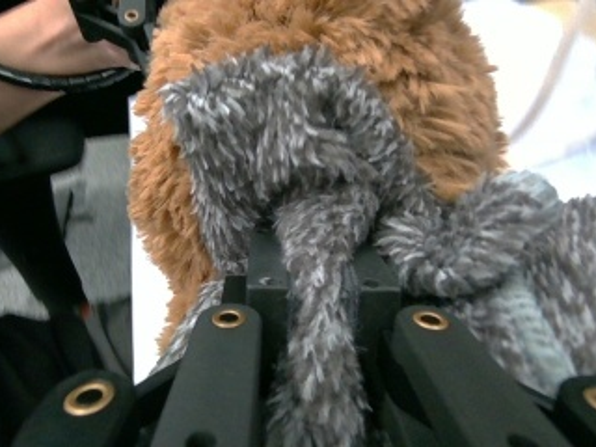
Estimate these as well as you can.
the point at (x=559, y=269) depth value - 98 millimeters
the point at (x=559, y=269) / the point at (x=13, y=64) distance - 395 millimeters
viewer distance to the point at (x=13, y=64) - 316 millimeters
distance camera to the point at (x=276, y=49) - 113 millimeters
camera proximity the point at (x=190, y=125) vs the point at (x=136, y=250) - the point at (x=190, y=125)
